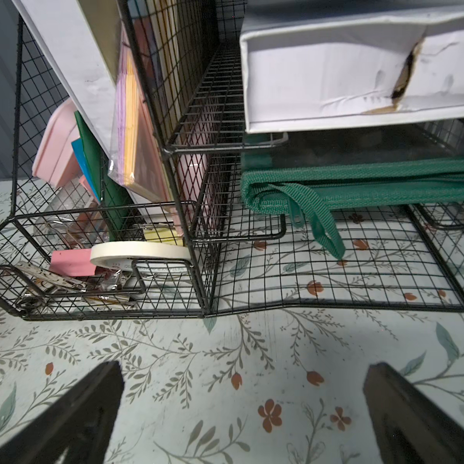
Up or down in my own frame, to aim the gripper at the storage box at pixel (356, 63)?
up
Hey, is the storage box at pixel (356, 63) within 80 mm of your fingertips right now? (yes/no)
no
